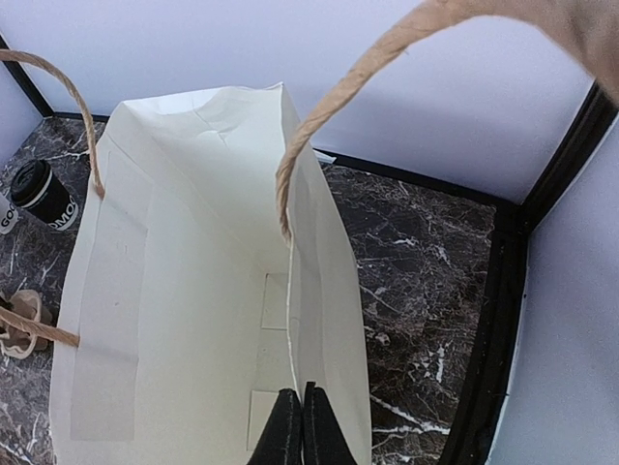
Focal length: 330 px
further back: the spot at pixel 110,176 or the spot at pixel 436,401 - The spot at pixel 436,401
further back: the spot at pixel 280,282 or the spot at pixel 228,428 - The spot at pixel 280,282
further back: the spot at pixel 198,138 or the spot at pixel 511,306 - The spot at pixel 511,306
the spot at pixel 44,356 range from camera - 15 in
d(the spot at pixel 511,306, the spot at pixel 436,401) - 7 in
